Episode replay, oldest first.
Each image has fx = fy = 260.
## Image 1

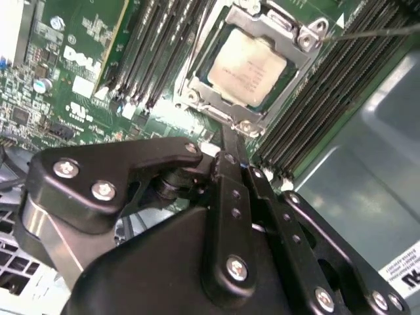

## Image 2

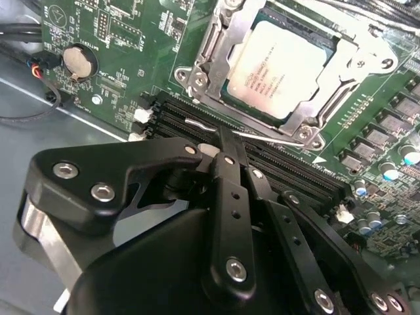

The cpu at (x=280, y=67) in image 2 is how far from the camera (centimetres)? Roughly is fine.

About 14 cm

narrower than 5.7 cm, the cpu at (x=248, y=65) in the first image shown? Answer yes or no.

Yes

